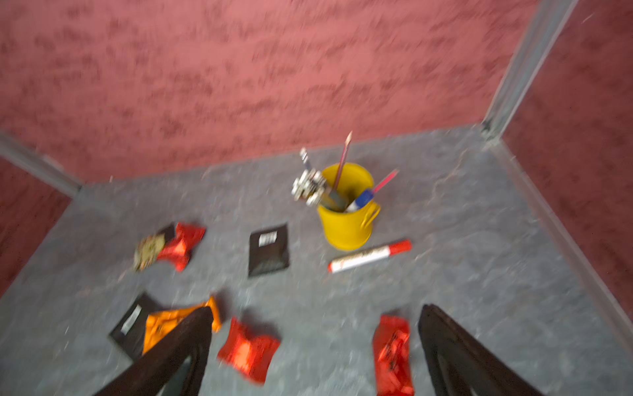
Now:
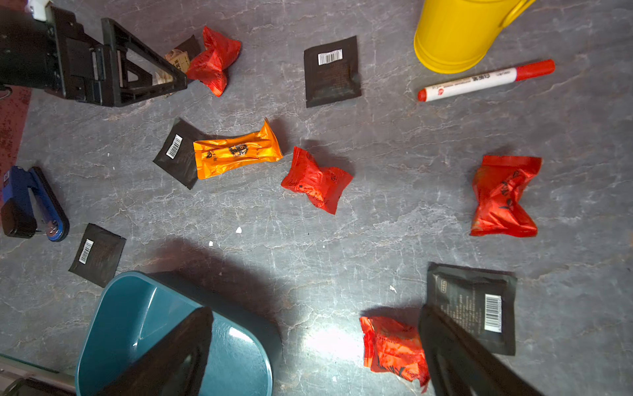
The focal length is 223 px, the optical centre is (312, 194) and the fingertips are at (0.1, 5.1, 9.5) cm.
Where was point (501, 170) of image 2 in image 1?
[387, 331]
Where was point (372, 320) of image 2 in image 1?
out of view
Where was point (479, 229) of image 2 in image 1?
[380, 392]
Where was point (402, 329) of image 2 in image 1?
out of view
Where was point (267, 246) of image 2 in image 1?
out of view
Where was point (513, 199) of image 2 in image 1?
[400, 358]
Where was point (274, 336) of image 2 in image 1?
out of view
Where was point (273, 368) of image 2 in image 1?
out of view
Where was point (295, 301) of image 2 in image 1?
out of view
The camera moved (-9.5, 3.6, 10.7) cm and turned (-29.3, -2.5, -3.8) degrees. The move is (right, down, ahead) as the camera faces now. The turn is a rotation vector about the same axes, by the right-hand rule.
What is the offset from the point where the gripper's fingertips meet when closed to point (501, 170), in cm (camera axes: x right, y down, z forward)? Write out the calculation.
In image 1: (387, 331)
Lens distortion: small
Corrected for the turn = (387, 331) rotated by (29.3, 2.5, 3.8) degrees = (381, 208)
Shift in x = 381 − 501 = -120 px
Pixels from centre = 381 − 312 = 69 px
Depth = (focal length × move right − pixels from centre × move ahead) ÷ shift = (223 × (-9.5) − 69 × 10.7) ÷ (-120) = (-2118.5 − 738.3) ÷ (-120) = -2856.8 ÷ (-120) = 23.8 cm
Right of the camera ≈ 20.3 cm
Down from the camera ≈ -2.4 cm
Offset = (right, down, depth) − fingertips = (20.3, -2.4, 23.8) − (0.1, 5.1, 9.5) = (20.2, -7.5, 14.3) cm
If I closed now, would that point be between the fingertips? no
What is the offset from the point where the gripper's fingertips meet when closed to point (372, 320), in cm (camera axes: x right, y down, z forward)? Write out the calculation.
In image 1: out of view, so can't triangulate
Depth by eye ≈ 25.9 cm
Right of the camera ≈ 7.1 cm
Down from the camera ≈ 13.7 cm
Offset = (right, down, depth) − fingertips = (7.1, 13.7, 25.9) − (0.1, 5.1, 9.5) = (7.0, 8.6, 16.4) cm
If I closed now, would that point be between the fingertips? no
